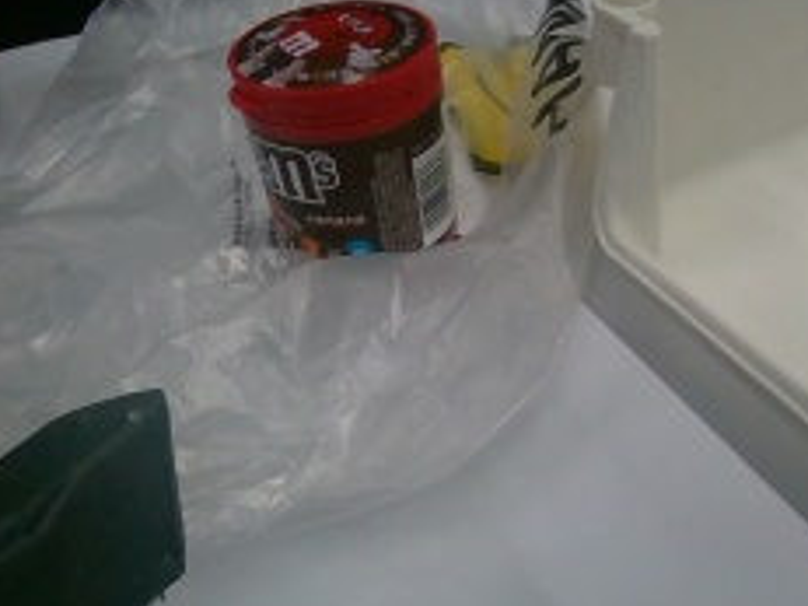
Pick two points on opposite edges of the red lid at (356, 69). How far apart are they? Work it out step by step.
Physical size ≈ 5.8 cm
Endpoints: (236, 80), (435, 62)
Size in the image = √((435 − 236)² + (80 − 62)²) = 200 px
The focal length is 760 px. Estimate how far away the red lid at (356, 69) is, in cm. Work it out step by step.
Depth = focal length × physical size ÷ size in the image = 760 × 5.8 ÷ 200 = 22.0 cm
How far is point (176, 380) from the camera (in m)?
0.193
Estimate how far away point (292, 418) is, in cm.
18.9
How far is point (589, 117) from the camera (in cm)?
24.0
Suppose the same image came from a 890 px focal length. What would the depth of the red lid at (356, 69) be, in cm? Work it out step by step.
Depth = focal length × physical size ÷ size in the image = 890 × 5.8 ÷ 200 = 25.8 cm
